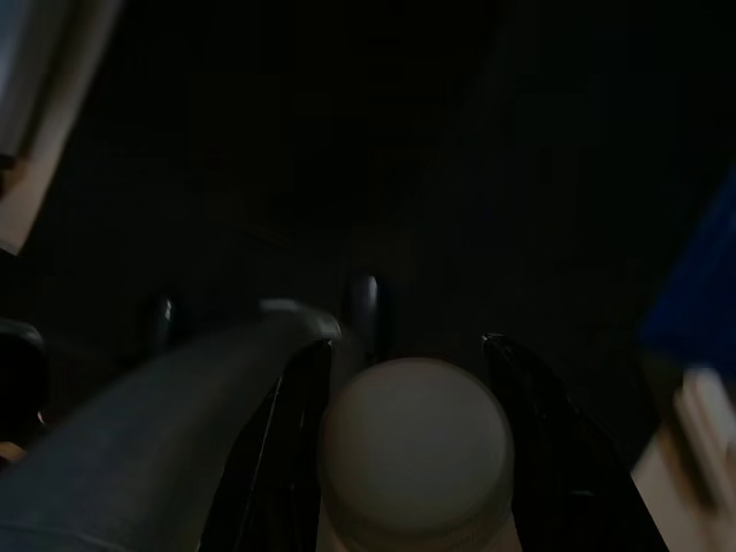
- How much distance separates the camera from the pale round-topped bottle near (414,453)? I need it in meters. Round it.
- About 0.08 meters from the camera.
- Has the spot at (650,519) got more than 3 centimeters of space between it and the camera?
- yes
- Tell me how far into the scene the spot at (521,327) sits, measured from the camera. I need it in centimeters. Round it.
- Close to 63 centimeters.
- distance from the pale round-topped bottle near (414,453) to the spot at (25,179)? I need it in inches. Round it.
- Around 33 inches.
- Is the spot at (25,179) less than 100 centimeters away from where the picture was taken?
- yes
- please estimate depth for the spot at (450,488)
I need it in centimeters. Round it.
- That's 7 centimeters.
